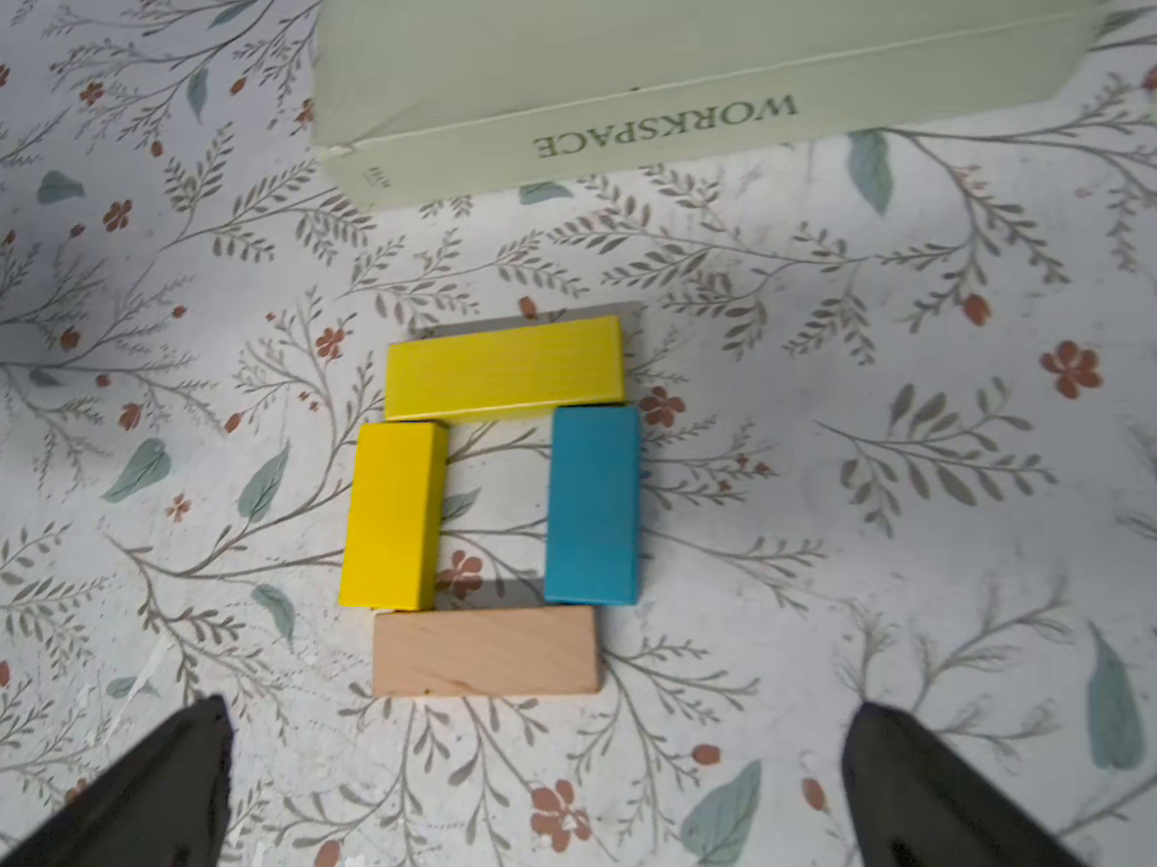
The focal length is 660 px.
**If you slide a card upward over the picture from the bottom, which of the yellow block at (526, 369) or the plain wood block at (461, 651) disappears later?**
the yellow block

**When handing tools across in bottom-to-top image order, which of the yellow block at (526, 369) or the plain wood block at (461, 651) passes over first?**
the plain wood block

